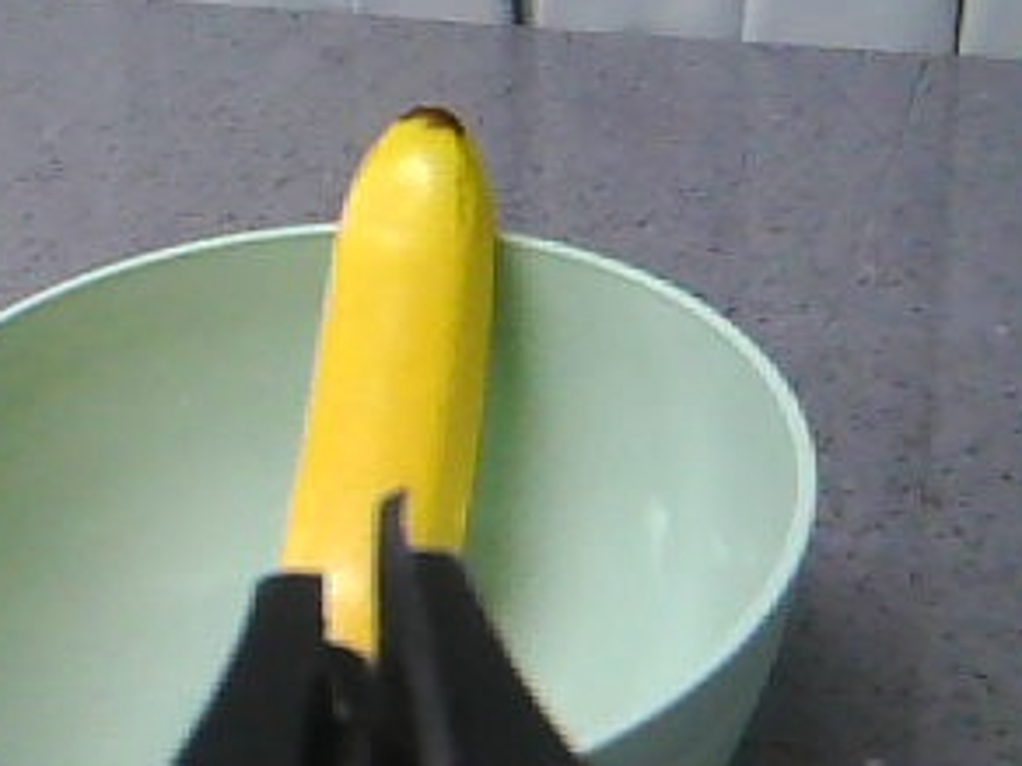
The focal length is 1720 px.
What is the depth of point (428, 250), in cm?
39.1
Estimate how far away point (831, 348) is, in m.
0.55
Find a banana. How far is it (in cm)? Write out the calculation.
Pixel: (393, 421)
Endpoints: (316, 368), (482, 396)
Apparent size = sqrt((482 - 316)^2 + (396 - 368)^2) = 168 px
Actual size: about 3.8 cm
Distance from the camera = focal length * actual size / apparent size = 1720 * 3.8 / 168 = 38.9 cm
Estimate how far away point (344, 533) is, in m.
0.37
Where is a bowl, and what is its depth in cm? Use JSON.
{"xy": [43, 529], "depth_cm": 40.8}
